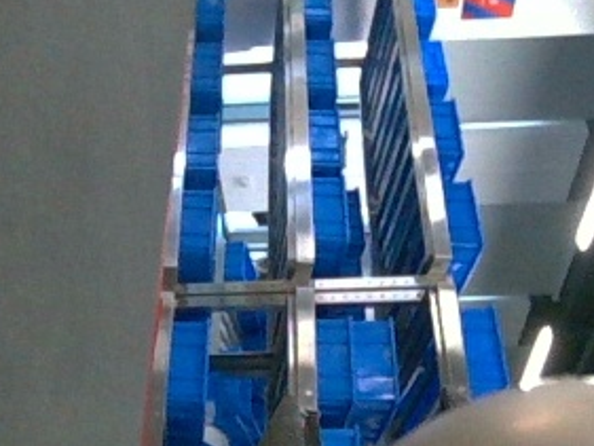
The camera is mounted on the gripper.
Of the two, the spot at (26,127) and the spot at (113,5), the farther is the spot at (113,5).
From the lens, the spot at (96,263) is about 60 cm away.
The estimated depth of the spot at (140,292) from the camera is 74 cm.
